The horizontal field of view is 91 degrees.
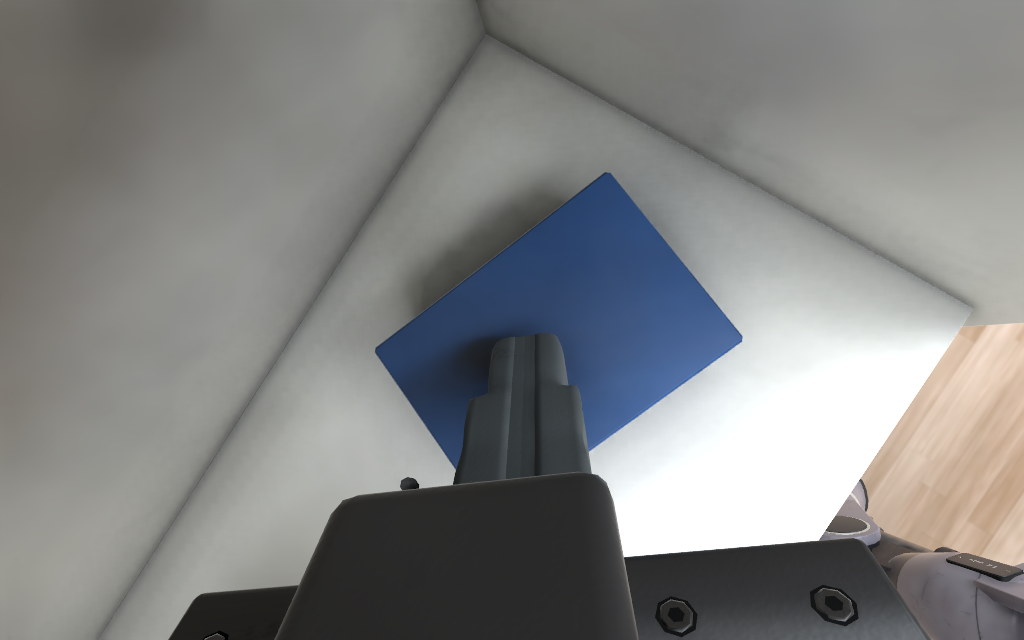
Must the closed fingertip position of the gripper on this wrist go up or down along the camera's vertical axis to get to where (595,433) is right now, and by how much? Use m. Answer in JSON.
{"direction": "down", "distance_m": 0.020}

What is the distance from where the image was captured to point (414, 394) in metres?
0.169

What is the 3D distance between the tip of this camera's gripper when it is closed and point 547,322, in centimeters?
1.8

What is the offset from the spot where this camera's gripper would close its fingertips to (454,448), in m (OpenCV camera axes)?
(-0.025, 0.026, 0.009)

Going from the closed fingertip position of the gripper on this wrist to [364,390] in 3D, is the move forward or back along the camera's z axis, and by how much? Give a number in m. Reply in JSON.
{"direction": "forward", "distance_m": 0.066}

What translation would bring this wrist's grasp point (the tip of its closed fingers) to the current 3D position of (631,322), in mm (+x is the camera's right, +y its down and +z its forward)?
(32, -16, 4)

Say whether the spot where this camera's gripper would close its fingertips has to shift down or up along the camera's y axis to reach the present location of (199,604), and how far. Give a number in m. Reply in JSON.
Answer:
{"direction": "down", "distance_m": 0.025}

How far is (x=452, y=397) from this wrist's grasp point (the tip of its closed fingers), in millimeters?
29

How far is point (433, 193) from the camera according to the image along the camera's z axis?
0.224m

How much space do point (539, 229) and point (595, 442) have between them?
7.2 cm

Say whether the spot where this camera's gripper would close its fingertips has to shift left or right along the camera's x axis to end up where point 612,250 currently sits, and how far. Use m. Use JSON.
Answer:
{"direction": "right", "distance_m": 0.026}

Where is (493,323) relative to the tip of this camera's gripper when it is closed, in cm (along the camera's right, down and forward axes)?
(-1.3, -1.5, 1.0)

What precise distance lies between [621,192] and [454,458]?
0.338 ft

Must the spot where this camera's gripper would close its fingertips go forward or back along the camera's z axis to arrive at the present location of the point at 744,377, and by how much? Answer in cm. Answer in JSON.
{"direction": "forward", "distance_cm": 4.5}

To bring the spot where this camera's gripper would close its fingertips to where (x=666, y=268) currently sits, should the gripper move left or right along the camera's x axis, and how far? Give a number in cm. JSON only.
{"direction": "right", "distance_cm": 4.3}

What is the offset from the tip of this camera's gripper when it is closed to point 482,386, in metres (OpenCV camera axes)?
(-0.016, 0.005, 0.009)

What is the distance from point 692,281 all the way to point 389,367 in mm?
103

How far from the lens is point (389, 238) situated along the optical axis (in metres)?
0.226

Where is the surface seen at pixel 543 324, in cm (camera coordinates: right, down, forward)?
(1.0, 0.1, 16.5)

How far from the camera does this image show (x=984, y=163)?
5.08 inches
